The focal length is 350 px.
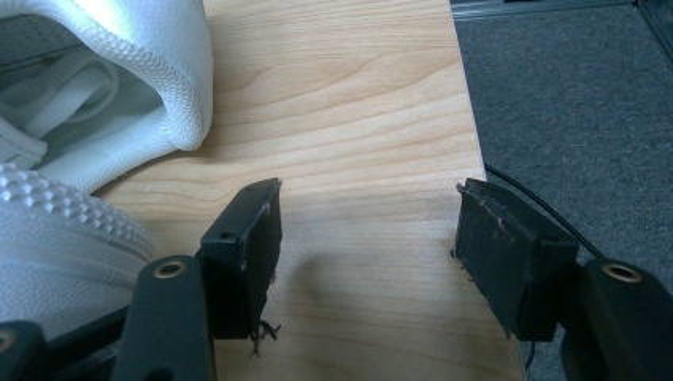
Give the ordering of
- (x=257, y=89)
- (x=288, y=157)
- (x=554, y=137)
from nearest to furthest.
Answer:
(x=288, y=157)
(x=257, y=89)
(x=554, y=137)

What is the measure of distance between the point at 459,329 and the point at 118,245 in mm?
92

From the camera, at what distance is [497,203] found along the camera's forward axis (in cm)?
7.9

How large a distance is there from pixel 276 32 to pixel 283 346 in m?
0.16

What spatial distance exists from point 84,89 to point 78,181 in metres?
0.04

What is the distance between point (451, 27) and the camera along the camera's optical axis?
16.2 cm

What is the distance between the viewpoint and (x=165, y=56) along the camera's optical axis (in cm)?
9.9

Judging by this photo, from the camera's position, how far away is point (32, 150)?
0.418ft

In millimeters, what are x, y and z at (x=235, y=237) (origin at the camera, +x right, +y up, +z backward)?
(-20, -9, -69)

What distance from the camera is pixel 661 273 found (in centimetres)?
62.8

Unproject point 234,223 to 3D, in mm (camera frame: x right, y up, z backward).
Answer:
(-22, -7, -74)

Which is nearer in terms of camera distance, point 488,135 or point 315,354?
point 315,354

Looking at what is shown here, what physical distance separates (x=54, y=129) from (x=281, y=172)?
4.06 inches

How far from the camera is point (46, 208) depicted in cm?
6.8

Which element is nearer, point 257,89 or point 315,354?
point 315,354

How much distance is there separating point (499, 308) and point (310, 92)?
117 mm

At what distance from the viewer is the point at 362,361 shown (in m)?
0.10

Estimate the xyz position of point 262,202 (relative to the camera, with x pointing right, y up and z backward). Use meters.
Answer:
(-0.018, -0.003, -0.084)

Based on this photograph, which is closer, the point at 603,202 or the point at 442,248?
the point at 442,248

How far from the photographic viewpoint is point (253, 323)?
0.07 m

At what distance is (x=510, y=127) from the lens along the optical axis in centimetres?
84.0

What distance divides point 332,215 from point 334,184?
0.041 ft

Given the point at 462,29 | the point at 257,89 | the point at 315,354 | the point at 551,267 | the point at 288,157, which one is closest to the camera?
the point at 551,267
